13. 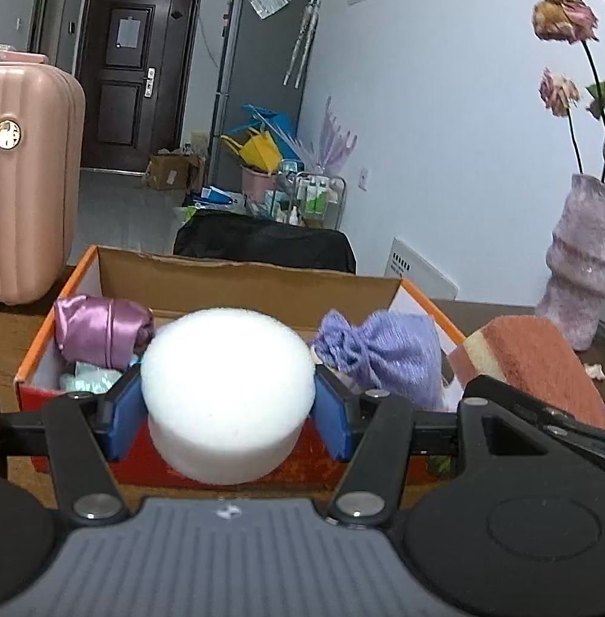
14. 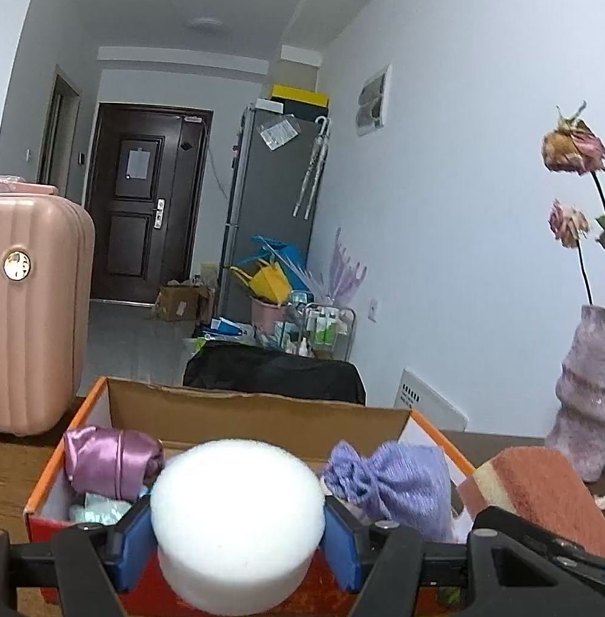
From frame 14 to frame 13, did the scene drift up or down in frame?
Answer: up
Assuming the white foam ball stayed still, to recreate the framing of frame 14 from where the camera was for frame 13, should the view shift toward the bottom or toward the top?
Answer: toward the top
